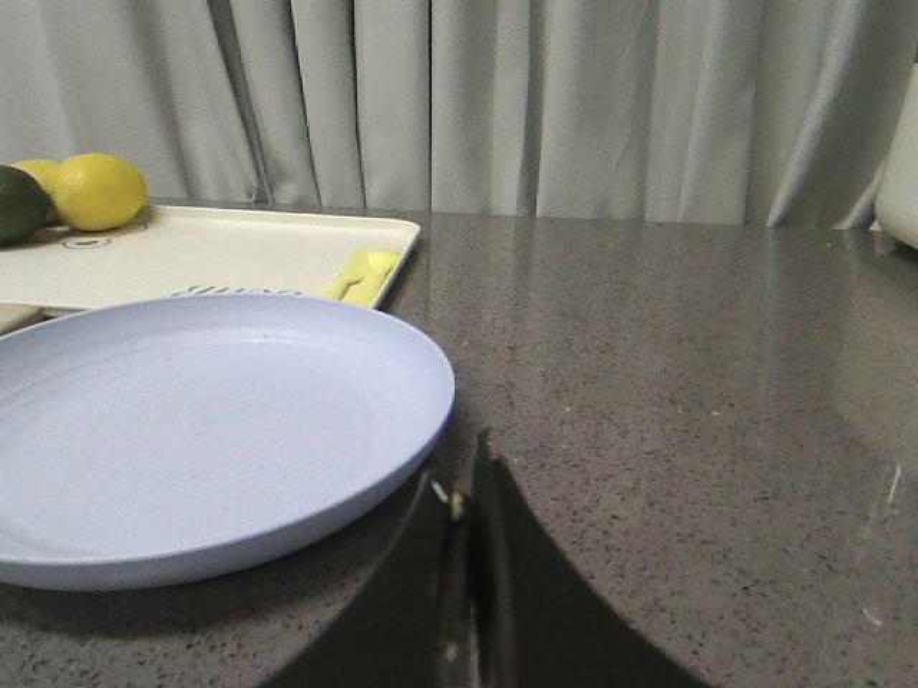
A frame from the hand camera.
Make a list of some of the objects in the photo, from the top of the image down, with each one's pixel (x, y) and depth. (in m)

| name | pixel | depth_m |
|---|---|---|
| white curtain | [772, 112] | 0.688 |
| yellow lemon | [43, 171] | 0.588 |
| yellow lemon | [95, 191] | 0.592 |
| white cylindrical container | [897, 201] | 0.612 |
| cream cutting board | [168, 251] | 0.576 |
| white plate | [168, 440] | 0.318 |

